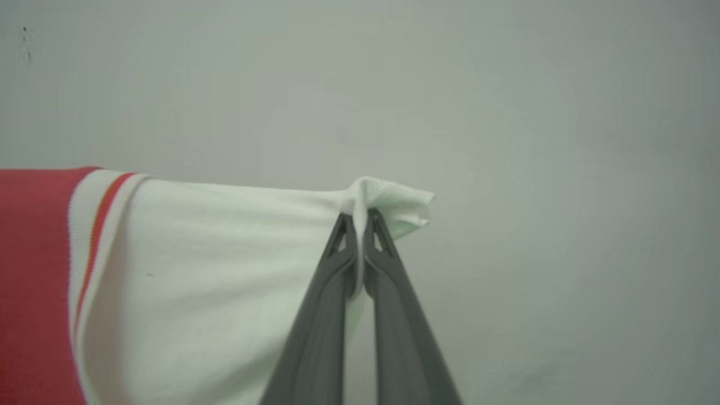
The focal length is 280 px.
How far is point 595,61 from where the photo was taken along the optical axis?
31.3 centimetres

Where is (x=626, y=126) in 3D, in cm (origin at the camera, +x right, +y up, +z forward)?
(33.4, 9.2, 33.0)

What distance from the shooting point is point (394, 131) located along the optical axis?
30.7 centimetres

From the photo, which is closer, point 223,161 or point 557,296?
point 223,161

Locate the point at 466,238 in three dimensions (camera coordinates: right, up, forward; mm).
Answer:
(136, -48, 348)

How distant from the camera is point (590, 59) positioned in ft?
1.02

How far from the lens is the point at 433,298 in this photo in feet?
1.25

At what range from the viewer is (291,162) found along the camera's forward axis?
313 mm

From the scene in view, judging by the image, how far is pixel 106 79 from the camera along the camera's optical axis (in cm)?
28.4

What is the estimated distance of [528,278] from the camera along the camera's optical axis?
0.38 m

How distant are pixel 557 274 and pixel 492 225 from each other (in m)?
0.14

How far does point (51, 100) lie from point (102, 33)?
0.10 m

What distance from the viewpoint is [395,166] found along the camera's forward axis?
0.32 metres

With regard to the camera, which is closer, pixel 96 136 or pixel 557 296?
pixel 96 136

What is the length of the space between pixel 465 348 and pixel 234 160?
419mm

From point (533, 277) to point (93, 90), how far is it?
1.927ft

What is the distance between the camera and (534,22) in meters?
0.29

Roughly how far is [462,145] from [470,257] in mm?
147

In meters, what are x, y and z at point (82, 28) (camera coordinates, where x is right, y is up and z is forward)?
(-0.287, 0.179, 0.269)

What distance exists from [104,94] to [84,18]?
77 mm
